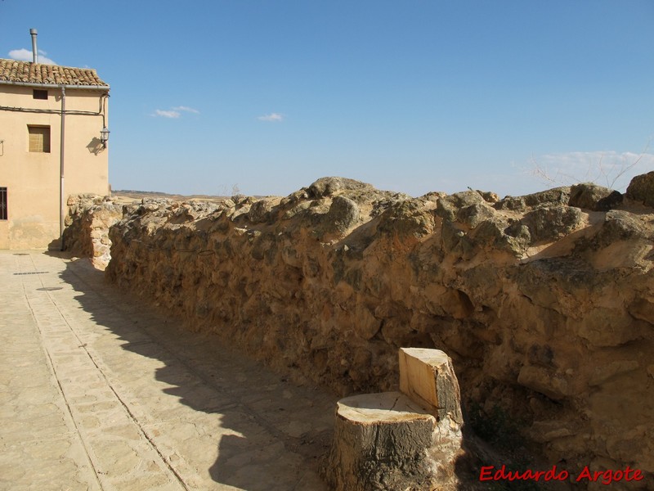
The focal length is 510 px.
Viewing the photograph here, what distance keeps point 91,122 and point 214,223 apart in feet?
43.3

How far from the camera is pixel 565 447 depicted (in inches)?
122

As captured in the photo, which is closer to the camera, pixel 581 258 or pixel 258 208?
pixel 581 258

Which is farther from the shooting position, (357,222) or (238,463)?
(357,222)

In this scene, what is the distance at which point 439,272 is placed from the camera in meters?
3.94

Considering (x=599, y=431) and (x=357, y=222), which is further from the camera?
(x=357, y=222)

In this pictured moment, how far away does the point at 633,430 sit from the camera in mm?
2846

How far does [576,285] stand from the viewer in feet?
10.3

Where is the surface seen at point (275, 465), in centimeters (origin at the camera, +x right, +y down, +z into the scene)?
(-37, 157, 362)

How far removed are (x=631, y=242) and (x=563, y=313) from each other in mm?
588

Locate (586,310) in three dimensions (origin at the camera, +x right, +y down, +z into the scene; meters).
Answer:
(1.59, 0.40, 3.10)

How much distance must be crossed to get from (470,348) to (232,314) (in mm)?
3512

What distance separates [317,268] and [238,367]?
1.48 meters

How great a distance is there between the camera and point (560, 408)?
10.7 feet

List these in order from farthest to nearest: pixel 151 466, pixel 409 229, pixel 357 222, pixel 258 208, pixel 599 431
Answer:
pixel 258 208 > pixel 357 222 > pixel 409 229 > pixel 151 466 > pixel 599 431

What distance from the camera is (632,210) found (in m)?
3.74

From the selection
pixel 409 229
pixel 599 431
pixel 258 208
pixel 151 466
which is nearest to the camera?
pixel 599 431

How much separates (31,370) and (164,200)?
323 inches

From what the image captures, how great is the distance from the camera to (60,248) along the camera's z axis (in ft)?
56.3

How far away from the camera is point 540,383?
128 inches

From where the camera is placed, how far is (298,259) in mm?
5445

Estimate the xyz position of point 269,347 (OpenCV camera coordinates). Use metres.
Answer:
(-0.64, 1.12, 5.59)

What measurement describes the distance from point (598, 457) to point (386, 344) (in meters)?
1.84
